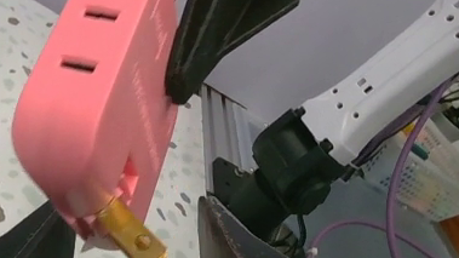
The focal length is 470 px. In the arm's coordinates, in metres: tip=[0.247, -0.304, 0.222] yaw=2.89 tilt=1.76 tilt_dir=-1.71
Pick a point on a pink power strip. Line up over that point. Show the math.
Pink power strip: at (96, 113)
Going straight down, the gripper lands at: (135, 204)
Error right in the picture ≈ -0.034 m
Error up in the picture ≈ -0.038 m (measured in the arm's xy plane; from this camera angle, the point appears above the landing spot)
Picture right, in the arm's axes = (cos(yaw), sin(yaw)) = (cos(2.89), sin(2.89)) = (-0.969, 0.249)
Picture up, in the arm's axes = (-sin(yaw), cos(yaw)) = (-0.249, -0.969)
Move = error right × picture right + error up × picture up = -0.034 × (-0.969, 0.249) + (-0.038) × (-0.249, -0.969) = (0.042, 0.028) m
Goal = tip + move = (0.247, -0.304) + (0.042, 0.028) = (0.289, -0.276) m
Distance to move = √(0.042² + 0.028²) = 0.050 m
Lined up before the move (within 0.02 m)? 0.050 ≥ 0.02, so no
